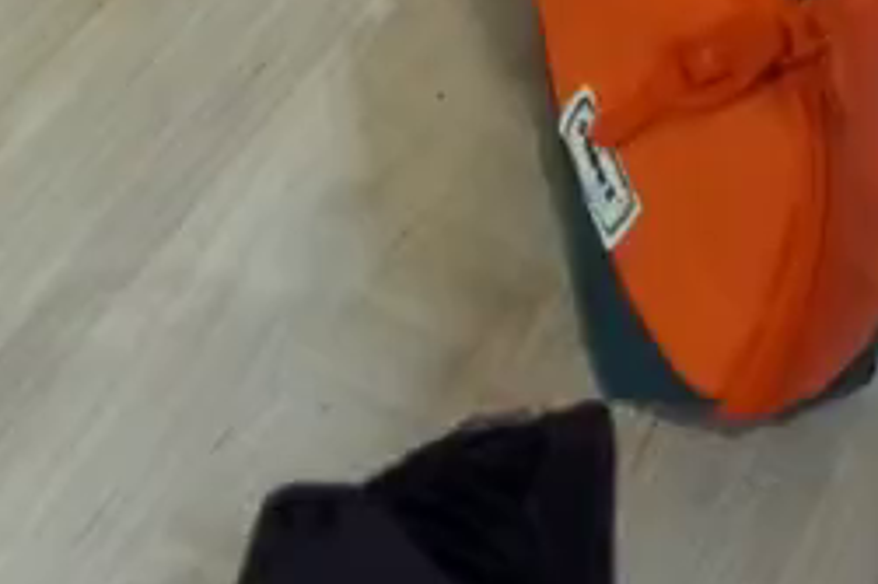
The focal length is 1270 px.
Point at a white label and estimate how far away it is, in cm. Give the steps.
Location: (610, 201)
Opposite edges: (570, 101), (625, 234)
Size in pixels = √((625 − 570)² + (234 − 101)²) = 144 px
Real size ≈ 3.8 cm
Depth = focal length × real size / size in pixels = 1270 × 3.8 / 144 = 33.5 cm
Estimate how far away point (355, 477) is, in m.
0.32
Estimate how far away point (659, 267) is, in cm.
30.9
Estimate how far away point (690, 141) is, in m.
0.29
